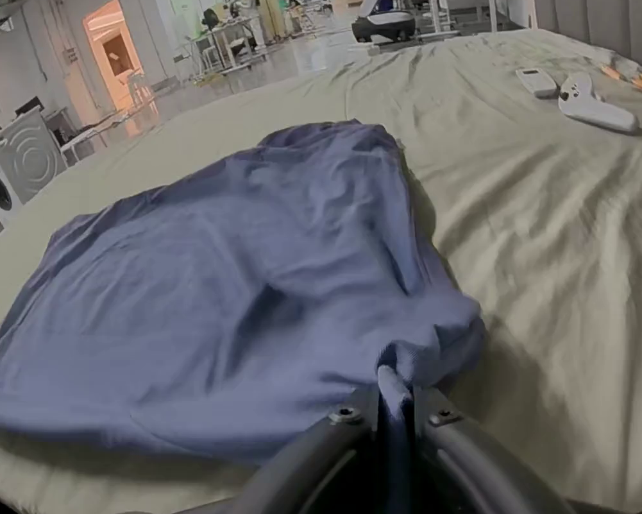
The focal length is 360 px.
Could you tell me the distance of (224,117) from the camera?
87.6cm

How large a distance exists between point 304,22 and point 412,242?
7.04m

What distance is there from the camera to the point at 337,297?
11.04 inches

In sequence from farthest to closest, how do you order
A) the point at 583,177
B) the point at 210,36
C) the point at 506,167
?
the point at 210,36
the point at 506,167
the point at 583,177

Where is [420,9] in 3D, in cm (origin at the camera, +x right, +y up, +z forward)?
(113.6, 317.9, 382.2)

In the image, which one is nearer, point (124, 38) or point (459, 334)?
point (459, 334)

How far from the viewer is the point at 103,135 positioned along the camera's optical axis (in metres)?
5.09

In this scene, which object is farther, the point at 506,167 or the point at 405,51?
the point at 405,51

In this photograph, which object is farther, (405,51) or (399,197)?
(405,51)

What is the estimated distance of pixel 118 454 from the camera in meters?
0.24

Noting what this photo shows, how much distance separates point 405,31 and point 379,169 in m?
3.97

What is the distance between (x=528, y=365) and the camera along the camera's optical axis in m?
0.19

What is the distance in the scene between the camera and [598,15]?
0.52 m

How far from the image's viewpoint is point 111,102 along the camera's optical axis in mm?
6420

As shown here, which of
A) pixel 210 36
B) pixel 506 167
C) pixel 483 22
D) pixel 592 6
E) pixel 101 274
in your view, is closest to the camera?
pixel 506 167

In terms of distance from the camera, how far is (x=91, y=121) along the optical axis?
6.43 metres

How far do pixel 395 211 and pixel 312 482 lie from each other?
276 millimetres

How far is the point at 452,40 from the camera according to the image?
911mm

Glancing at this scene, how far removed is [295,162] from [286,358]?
11.25 inches

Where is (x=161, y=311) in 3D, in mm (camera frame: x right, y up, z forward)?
(-163, -55, 351)

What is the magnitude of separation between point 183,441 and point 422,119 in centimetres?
49.9

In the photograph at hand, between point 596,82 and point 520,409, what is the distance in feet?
1.95

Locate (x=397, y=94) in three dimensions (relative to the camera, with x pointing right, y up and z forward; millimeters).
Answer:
(134, 304, 623)
